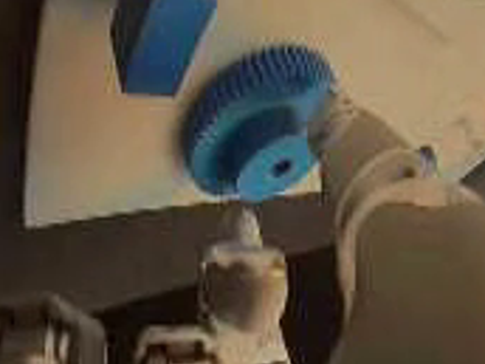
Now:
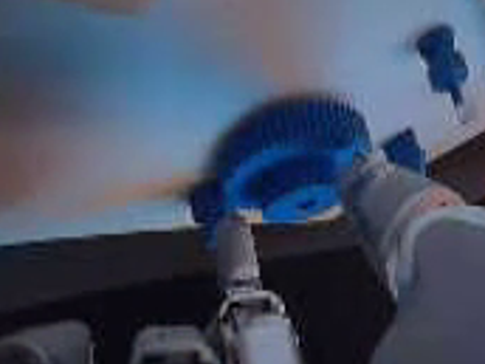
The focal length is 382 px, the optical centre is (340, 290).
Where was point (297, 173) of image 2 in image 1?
moved
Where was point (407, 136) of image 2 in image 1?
out of view
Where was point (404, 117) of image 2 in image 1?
out of view
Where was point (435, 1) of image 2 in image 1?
out of view
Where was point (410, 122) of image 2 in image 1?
out of view
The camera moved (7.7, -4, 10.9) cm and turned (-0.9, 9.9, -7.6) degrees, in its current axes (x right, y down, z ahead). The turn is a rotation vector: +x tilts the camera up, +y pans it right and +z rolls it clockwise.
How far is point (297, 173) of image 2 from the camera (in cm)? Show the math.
Same point in image 1: it moved, so can't triangulate
Depth by eye ≈ 13.9 cm
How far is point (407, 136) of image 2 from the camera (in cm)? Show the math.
Same point in image 1: out of view, so can't triangulate
Depth by eye ≈ 19.3 cm
